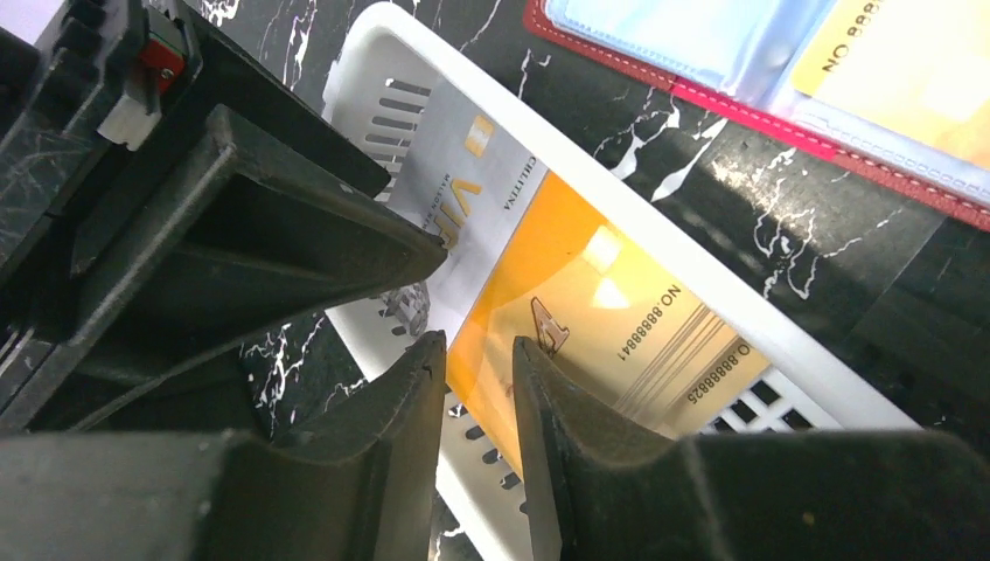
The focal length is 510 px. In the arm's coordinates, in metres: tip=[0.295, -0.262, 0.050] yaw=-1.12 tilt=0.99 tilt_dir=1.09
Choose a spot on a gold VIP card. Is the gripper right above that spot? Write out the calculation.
Gold VIP card: at (896, 59)
Where the gripper would land: (502, 338)
Gap right in the image ≈ 0.089 m
Gap up in the image ≈ 0.069 m
Image right, in the arm's axes = (cos(yaw), sin(yaw)) = (cos(-1.12), sin(-1.12)) = (0.436, -0.900)
Image up, in the arm's axes = (-sin(yaw), cos(yaw)) = (0.900, 0.436)
Move = gap right × image right + gap up × image up = 0.089 × (0.436, -0.900) + 0.069 × (0.900, 0.436) = (0.101, -0.050) m
New position = tip + move = (0.295, -0.262) + (0.101, -0.050) = (0.396, -0.312) m
Distance to move = √(0.101² + (-0.050)²) = 0.113 m
Lined up (within 0.02 m)? 0.113 ≥ 0.02, so no
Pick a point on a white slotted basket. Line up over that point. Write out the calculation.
White slotted basket: at (836, 397)
Where the gripper would land: (502, 338)
Gap right in the image ≈ 0.088 m
Gap up in the image ≈ 0.007 m (measured in the arm's xy plane; from this camera angle, the point appears below the landing spot)
Image right, in the arm's axes = (cos(yaw), sin(yaw)) = (cos(-1.12), sin(-1.12)) = (0.436, -0.900)
Image up, in the arm's axes = (-sin(yaw), cos(yaw)) = (0.900, 0.436)
Move = gap right × image right + gap up × image up = 0.088 × (0.436, -0.900) + 0.007 × (0.900, 0.436) = (0.045, -0.076) m
New position = tip + move = (0.295, -0.262) + (0.045, -0.076) = (0.340, -0.338) m
Distance to move = √(0.045² + (-0.076)²) = 0.088 m
Already lined up (within 0.02 m)? 0.088 ≥ 0.02, so no
